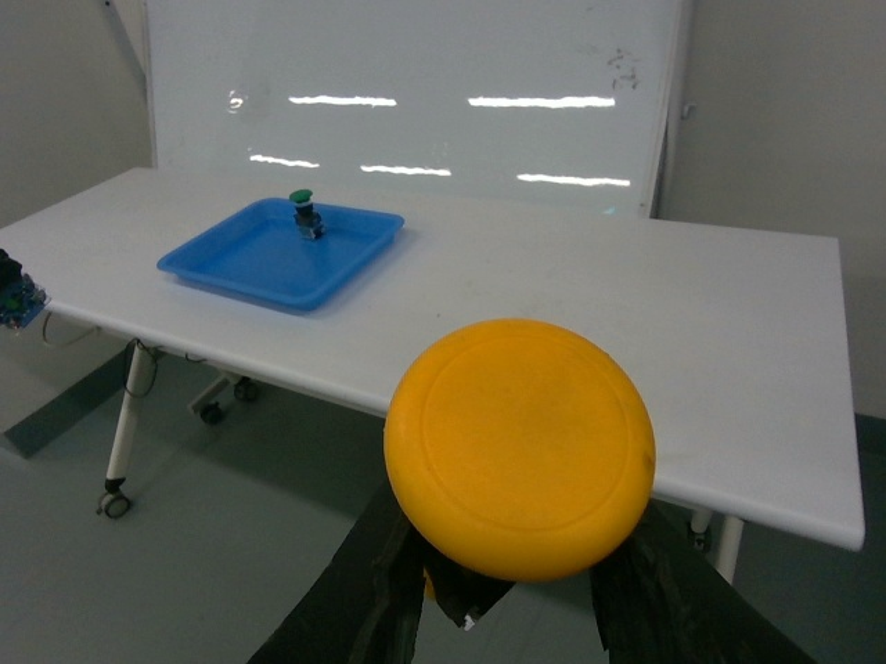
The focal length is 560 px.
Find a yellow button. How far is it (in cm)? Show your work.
Pixel: (518, 446)
Opposite edges: (429, 347), (610, 551)
Span in pixels = sqrt((610 - 429)**2 + (551 - 347)**2) = 273 px
True span ~ 3.7 cm
Depth = focal length * true span / span in pixels = 560 * 3.7 / 273 = 7.6 cm
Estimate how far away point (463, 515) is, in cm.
6.8
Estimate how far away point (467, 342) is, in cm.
8.2
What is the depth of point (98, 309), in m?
0.825
